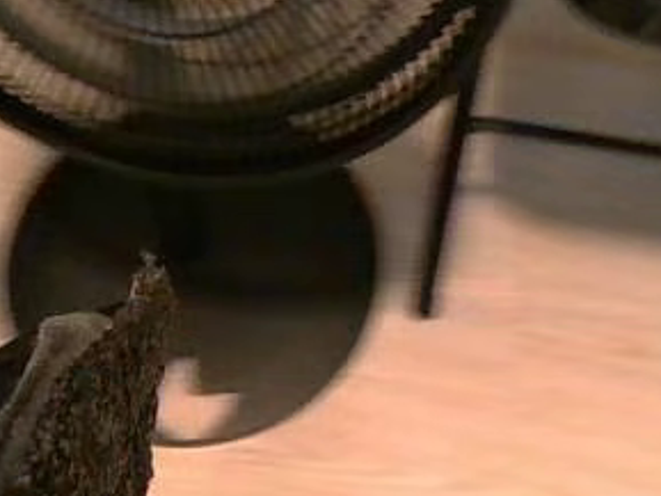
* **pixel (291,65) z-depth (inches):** 18.5
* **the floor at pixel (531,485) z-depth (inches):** 29.0
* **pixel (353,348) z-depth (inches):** 30.9
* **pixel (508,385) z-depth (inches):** 30.6
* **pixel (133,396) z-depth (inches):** 3.8
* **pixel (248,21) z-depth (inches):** 18.0
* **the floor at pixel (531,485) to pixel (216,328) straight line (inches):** 11.4
